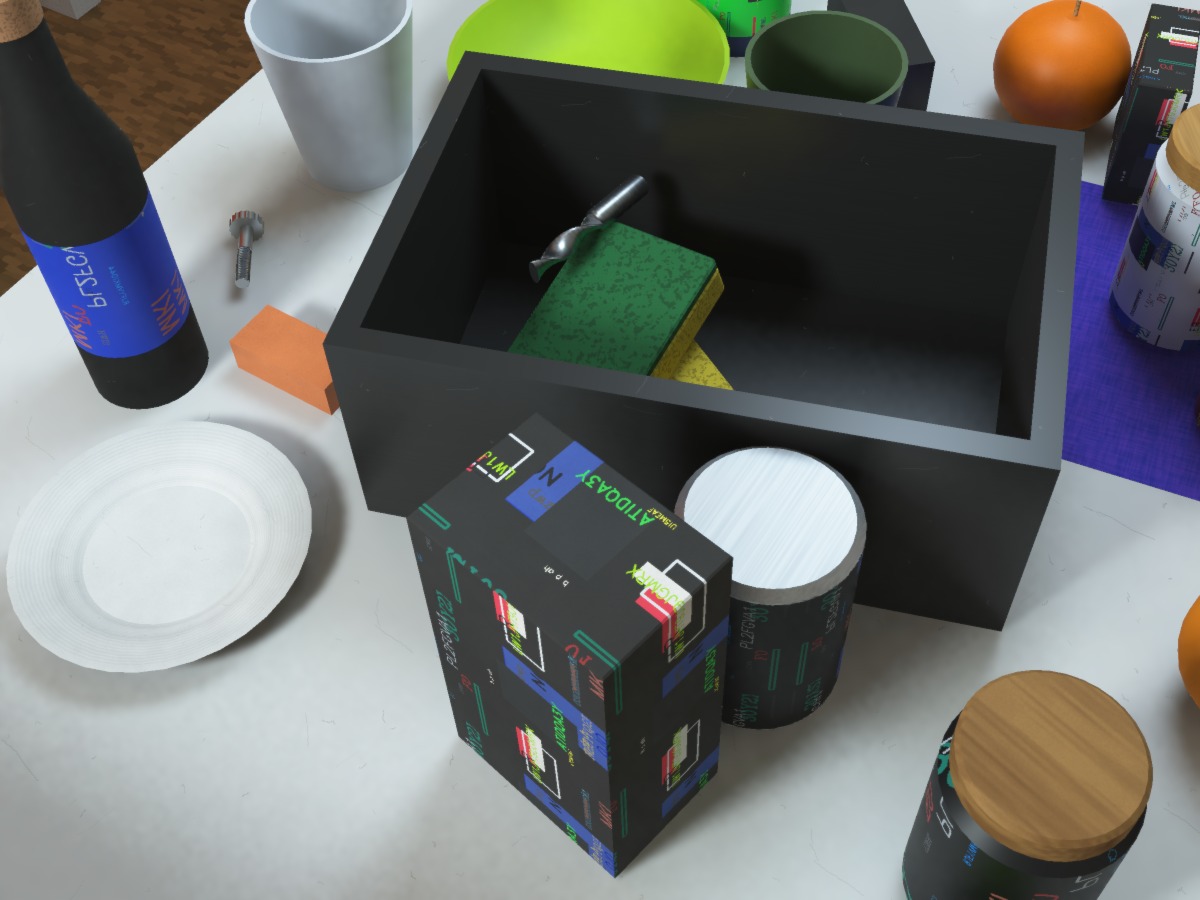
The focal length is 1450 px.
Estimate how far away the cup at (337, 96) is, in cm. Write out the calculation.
Real size ≈ 7.4 cm
Opposite edges: (275, 96), (411, 96)
Size in pixels = 411 - 275 = 136 px
Depth = focal length * real size / size in pixels = 1450 * 7.4 / 136 = 78.9 cm
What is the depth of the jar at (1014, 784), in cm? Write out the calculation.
Real size ≈ 7.4 cm
Opposite edges: (927, 784), (1152, 784)
Size in pixels = 1152 - 927 = 225 px
Depth = focal length * real size / size in pixels = 1450 * 7.4 / 225 = 47.7 cm
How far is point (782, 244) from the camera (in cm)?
75.3
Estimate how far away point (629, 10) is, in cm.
90.5
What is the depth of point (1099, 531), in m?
0.677
